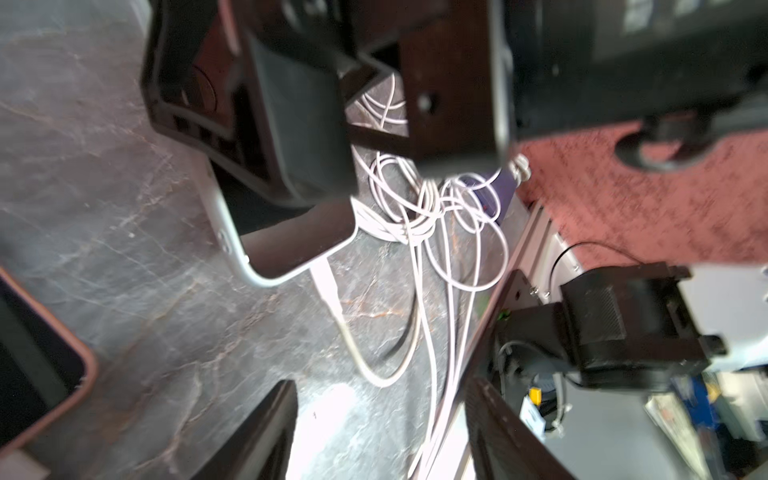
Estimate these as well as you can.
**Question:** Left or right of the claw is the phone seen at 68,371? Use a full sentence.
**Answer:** Relative to my fingers, the phone seen at 68,371 is on my left.

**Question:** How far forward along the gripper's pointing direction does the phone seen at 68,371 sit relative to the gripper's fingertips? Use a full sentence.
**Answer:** The phone seen at 68,371 lies ahead of the gripper tips, along the gripper axis, by 0.7 in.

